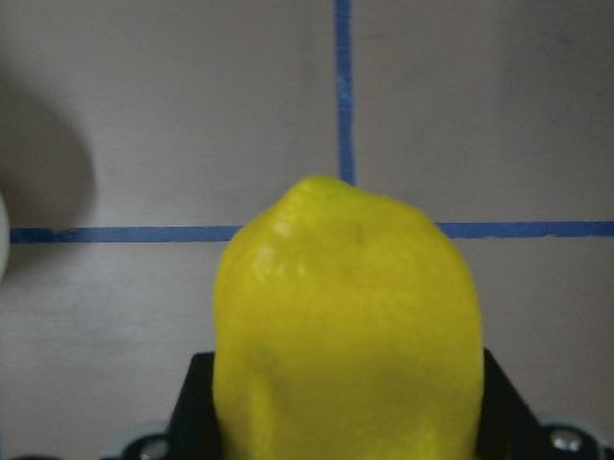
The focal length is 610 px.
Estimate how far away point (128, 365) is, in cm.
40.2
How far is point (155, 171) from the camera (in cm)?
38.0
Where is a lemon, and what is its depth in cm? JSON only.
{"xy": [348, 365], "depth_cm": 11.9}
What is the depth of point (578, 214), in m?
0.371
